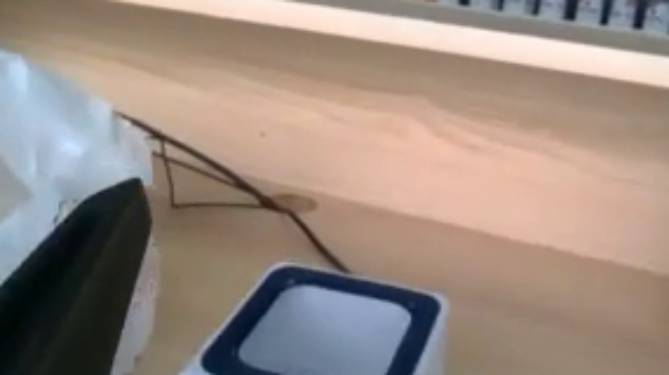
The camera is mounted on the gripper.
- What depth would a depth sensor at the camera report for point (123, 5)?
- About 0.704 meters.
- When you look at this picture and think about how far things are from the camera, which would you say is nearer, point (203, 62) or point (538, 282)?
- Point (538, 282).
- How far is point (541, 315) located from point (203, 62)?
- About 0.368 meters.
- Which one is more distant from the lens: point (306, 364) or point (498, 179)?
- Point (498, 179).
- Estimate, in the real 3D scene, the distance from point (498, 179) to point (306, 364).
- About 0.322 meters.
